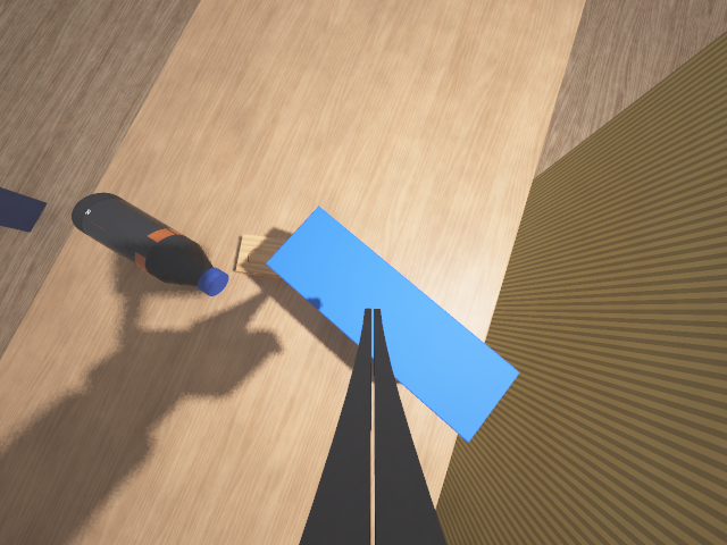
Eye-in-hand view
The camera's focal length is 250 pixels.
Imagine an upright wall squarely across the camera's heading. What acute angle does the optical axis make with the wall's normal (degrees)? 82°.
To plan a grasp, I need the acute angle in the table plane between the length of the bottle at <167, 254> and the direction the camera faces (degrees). 58°.
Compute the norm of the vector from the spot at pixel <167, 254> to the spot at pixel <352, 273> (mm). 211 millimetres.
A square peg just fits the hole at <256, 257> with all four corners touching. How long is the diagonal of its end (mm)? 22 millimetres.
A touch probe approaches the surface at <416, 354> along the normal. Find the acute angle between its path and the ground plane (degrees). 90°.
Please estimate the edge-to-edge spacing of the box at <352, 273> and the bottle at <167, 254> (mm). 84 millimetres.
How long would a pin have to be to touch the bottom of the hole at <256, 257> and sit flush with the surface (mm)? 3 millimetres.
